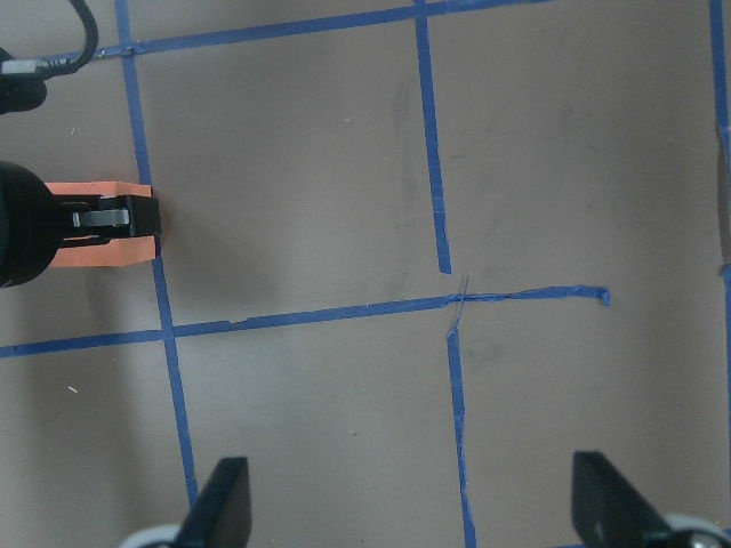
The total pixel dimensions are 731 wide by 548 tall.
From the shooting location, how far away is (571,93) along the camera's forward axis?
0.430 metres

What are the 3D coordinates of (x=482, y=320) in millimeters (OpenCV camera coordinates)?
(99, 38, 454)

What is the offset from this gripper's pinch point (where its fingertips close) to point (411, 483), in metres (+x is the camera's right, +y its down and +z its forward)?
(0.028, 0.127, 0.313)

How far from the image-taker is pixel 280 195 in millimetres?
445

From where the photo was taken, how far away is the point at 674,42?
0.423 m

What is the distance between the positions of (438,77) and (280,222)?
0.576 ft

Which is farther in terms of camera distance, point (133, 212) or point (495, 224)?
point (495, 224)

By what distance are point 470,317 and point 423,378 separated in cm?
6.7

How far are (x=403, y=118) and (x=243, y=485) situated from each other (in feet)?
1.160

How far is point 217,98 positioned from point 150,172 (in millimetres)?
84

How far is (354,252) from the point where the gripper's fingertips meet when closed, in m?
0.300

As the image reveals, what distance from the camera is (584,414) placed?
462 millimetres

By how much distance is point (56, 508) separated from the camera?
482 millimetres

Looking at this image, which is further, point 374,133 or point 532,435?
point 532,435

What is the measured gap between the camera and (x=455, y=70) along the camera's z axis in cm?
43.0

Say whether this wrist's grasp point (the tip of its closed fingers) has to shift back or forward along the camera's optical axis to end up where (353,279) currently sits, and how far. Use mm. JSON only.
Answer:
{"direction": "forward", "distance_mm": 292}

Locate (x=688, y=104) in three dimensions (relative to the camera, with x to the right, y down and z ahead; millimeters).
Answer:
(261, -139, 429)

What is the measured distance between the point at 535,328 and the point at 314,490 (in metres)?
0.242

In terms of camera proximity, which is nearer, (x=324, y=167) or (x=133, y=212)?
(x=133, y=212)

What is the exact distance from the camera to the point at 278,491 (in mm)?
476

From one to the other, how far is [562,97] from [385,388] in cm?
28.4

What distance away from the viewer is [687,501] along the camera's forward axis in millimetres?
469

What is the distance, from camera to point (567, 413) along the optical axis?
1.517 feet

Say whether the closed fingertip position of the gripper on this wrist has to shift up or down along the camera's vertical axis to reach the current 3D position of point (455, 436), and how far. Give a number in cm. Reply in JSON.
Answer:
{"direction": "down", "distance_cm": 8.4}

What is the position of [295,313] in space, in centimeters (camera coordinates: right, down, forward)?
(-6.2, 3.2, 45.7)
